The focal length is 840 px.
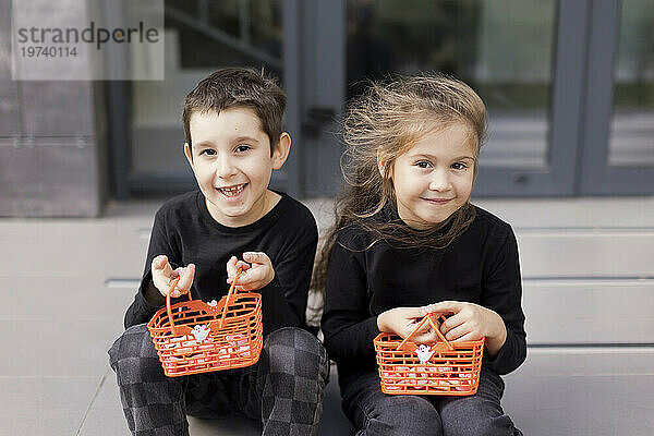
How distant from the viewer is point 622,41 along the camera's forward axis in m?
4.04

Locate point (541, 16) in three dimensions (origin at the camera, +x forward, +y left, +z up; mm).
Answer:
(3979, -1020, 957)

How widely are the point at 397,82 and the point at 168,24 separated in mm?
2397

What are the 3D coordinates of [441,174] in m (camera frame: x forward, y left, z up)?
(1.59, -0.22, 0.08)

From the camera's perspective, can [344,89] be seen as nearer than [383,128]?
No

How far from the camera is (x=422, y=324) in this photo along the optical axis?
61.1 inches

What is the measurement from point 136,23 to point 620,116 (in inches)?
94.5

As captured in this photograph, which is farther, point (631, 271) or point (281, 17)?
point (281, 17)

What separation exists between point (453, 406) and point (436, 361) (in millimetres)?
95

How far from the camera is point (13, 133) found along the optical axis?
141 inches

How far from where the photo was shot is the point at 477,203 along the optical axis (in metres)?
3.90

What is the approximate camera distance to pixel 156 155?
4.02 meters

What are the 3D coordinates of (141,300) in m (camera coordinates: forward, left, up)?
(1.64, 0.37, -0.16)

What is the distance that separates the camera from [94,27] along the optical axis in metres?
3.62

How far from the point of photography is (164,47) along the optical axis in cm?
397

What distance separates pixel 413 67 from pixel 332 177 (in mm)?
1151

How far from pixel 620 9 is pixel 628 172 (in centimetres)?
76

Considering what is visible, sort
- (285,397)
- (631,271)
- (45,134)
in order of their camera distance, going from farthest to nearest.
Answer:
1. (45,134)
2. (631,271)
3. (285,397)

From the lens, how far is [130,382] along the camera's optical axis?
1551 mm

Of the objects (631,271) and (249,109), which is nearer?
(249,109)

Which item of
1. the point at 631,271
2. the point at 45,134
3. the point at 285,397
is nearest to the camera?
the point at 285,397

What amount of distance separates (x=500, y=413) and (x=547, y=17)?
2804 millimetres

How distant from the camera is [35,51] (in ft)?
11.5
